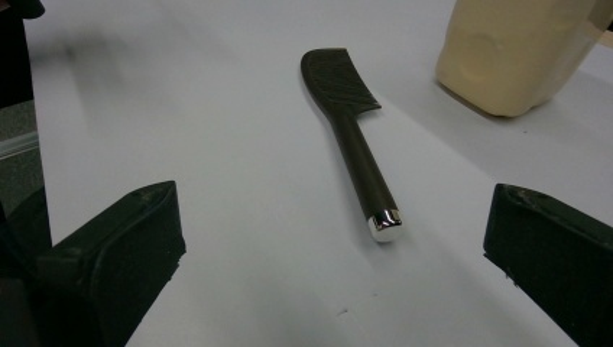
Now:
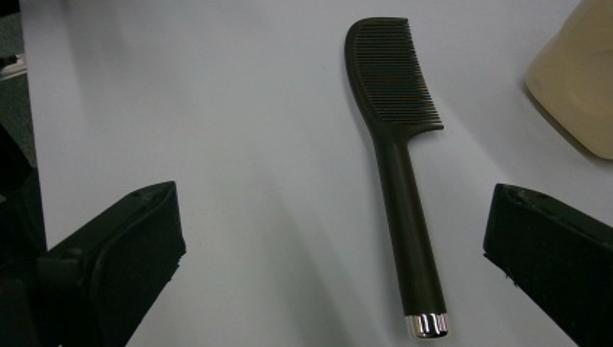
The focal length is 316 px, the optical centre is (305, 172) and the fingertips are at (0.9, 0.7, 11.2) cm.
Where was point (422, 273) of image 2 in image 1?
[375, 189]
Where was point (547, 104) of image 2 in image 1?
[451, 85]
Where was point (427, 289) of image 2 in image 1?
[380, 197]
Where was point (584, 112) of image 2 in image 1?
[475, 82]
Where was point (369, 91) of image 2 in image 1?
[322, 88]
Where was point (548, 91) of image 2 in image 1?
[450, 75]
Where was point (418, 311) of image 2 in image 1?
[375, 211]
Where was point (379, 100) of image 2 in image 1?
[330, 92]
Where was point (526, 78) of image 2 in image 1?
[436, 74]
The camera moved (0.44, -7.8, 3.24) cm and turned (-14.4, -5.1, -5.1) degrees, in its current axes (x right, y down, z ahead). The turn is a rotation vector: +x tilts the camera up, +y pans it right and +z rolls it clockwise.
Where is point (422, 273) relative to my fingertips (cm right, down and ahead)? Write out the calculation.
Same point in image 1: (375, 189)
Lens distortion: small
Corrected for the turn = (375, 189) rotated by (14.4, 5.1, 5.1) degrees = (408, 116)
Disparity in y = 116 − 273 = -157 px
Pixels from centre = 116 − 172 = -56 px
Depth = (focal length × move down − pixels from centre × move ahead) ÷ disparity = (316 × (-7.8) − (-56) × 3.24) ÷ (-157) = (-2464.8 − (-181.44)) ÷ (-157) = -2283.36 ÷ (-157) = 14.5 cm
Right of the camera = (x − centre x) × depth ÷ focal length = (422 − 305) × 14.5 ÷ 316 = 5.4 cm
Down from the camera = (y − centre y) × depth ÷ focal length = (273 − 172) × 14.5 ÷ 316 = 4.6 cm
Offset = (right, down, depth) − fingertips = (5.4, 4.6, 14.5) − (0.9, 0.7, 11.2) = (4.5, 3.9, 3.3) cm
Is that point where the fingertips would close? no
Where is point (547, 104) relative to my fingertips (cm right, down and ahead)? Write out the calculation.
Same point in image 1: (451, 85)
Lens distortion: small
Corrected for the turn = (451, 85) rotated by (14.4, 5.1, 5.1) degrees = (518, 1)
Disparity in y = 1 − 104 = -103 px
Pixels from centre = 1 − 172 = -171 px
Depth = (focal length × move down − pixels from centre × move ahead) ÷ disparity = (316 × (-7.8) − (-171) × 3.24) ÷ (-103) = (-2464.8 − (-554.04)) ÷ (-103) = -1910.76 ÷ (-103) = 18.6 cm
Right of the camera = (x − centre x) × depth ÷ focal length = (547 − 305) × 18.6 ÷ 316 = 14.2 cm
Down from the camera = (y − centre y) × depth ÷ focal length = (104 − 172) × 18.6 ÷ 316 = -4.0 cm
Offset = (right, down, depth) − fingertips = (14.2, -4.0, 18.6) − (0.9, 0.7, 11.2) = (13.3, -4.7, 7.4) cm
Is that point where the fingertips would close? no
